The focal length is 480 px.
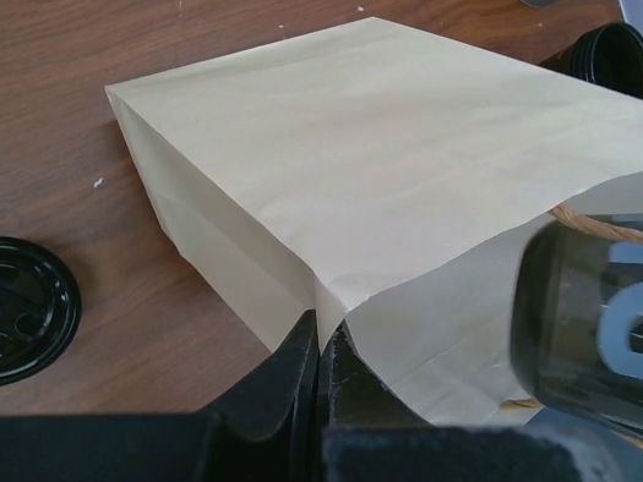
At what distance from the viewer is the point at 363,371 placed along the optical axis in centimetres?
9.5

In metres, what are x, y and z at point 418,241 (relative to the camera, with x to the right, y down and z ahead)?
(0.026, 0.000, 0.126)

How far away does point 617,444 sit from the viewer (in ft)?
1.860

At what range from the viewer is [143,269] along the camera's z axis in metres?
0.370

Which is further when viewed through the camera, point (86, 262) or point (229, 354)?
point (229, 354)

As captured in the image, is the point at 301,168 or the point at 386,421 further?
the point at 301,168

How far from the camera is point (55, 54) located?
13.71 inches

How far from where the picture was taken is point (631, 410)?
0.410 ft

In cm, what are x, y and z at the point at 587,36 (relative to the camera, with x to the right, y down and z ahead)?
(23.8, -18.4, 40.9)

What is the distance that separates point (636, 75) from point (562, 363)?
425 mm

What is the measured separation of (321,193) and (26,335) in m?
0.255

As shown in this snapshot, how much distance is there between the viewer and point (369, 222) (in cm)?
13.7

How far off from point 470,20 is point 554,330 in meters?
0.446

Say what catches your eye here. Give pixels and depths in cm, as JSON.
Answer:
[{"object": "cup", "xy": [637, 311], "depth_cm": 11.9}]

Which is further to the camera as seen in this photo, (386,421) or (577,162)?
(577,162)

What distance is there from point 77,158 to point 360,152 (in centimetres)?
26.2

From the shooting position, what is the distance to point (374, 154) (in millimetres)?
171

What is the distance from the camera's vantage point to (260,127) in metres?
0.205
